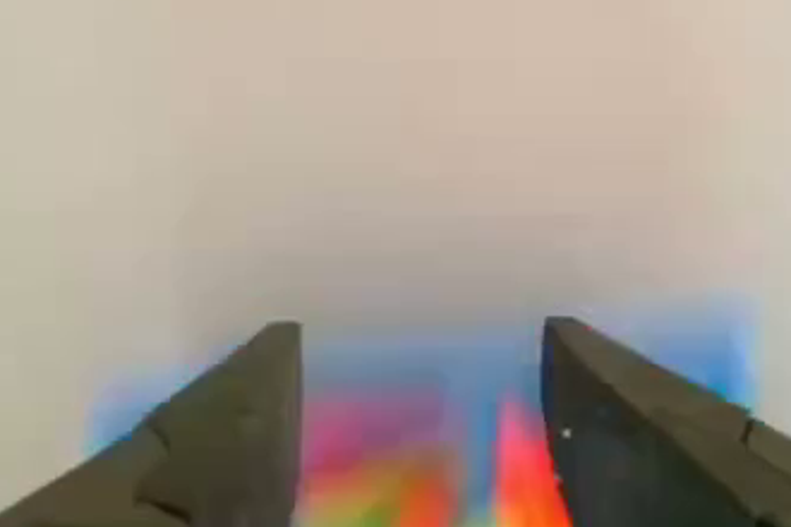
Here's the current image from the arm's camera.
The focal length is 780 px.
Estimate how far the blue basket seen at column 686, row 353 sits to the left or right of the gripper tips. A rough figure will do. 8 cm right
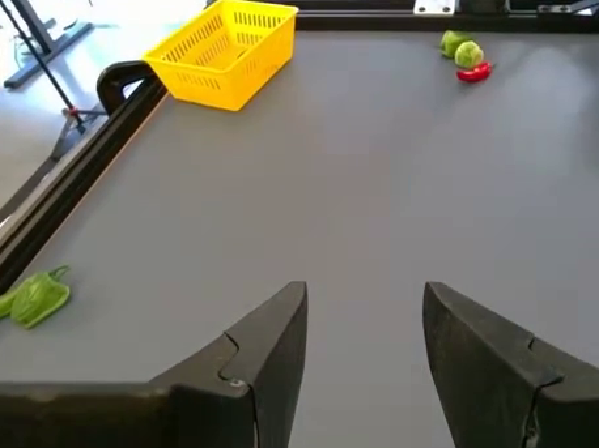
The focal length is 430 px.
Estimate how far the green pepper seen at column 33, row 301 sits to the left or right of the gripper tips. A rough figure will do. 22 cm left
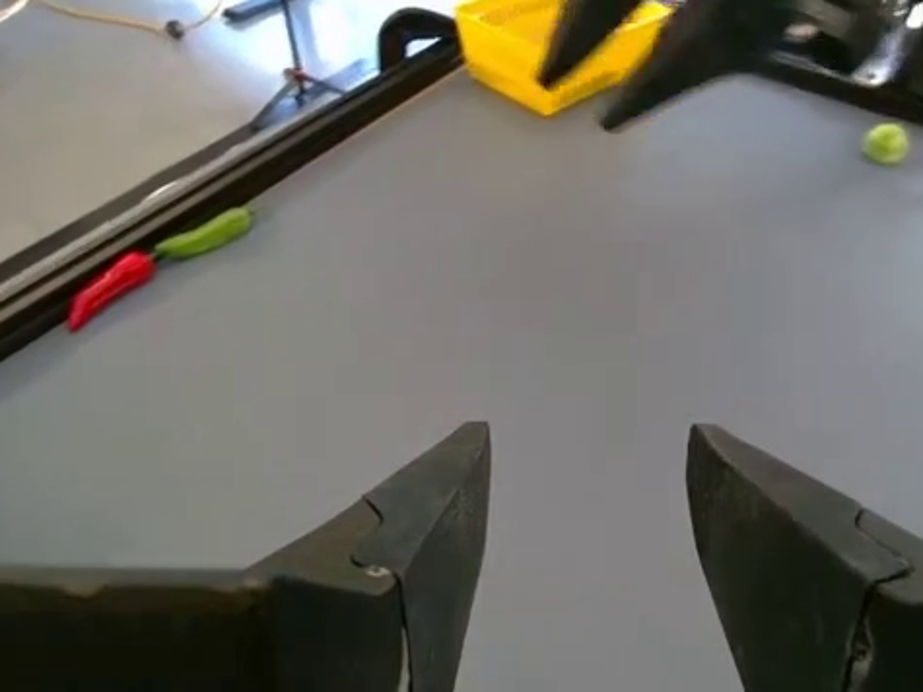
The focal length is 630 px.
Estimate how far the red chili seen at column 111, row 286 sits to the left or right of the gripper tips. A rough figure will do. 23 cm left
